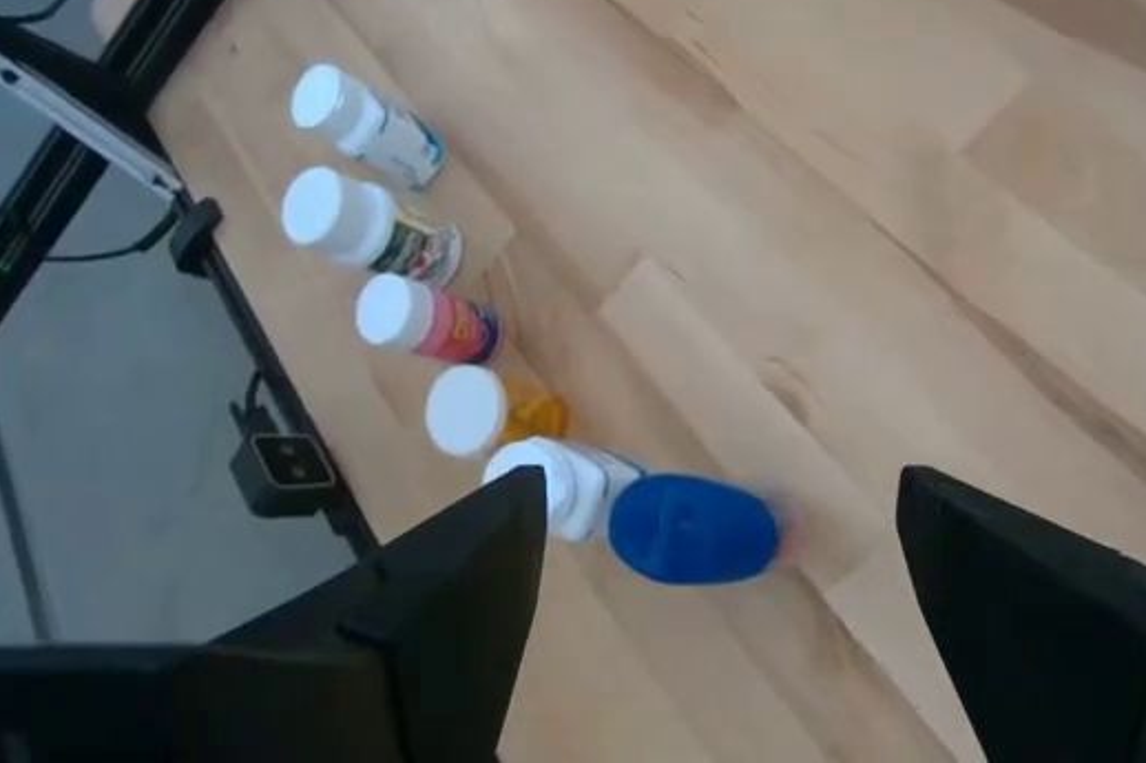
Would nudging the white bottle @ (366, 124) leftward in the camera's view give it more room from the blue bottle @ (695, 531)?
yes
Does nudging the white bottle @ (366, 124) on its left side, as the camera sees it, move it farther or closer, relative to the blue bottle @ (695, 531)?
closer
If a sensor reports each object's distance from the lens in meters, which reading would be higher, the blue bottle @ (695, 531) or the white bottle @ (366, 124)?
the white bottle
